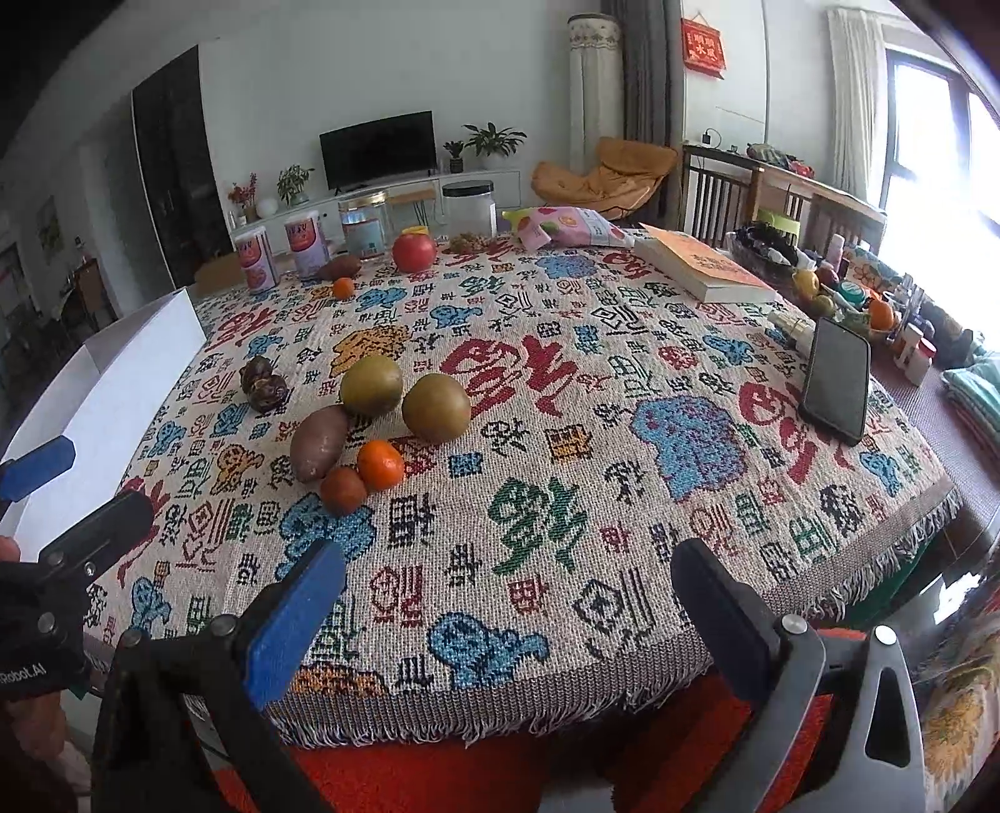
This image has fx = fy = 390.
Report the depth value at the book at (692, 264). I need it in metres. 0.441
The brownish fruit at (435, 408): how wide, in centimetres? 4.7
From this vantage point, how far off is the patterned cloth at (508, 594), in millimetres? 195
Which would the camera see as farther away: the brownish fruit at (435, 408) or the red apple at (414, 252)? red apple
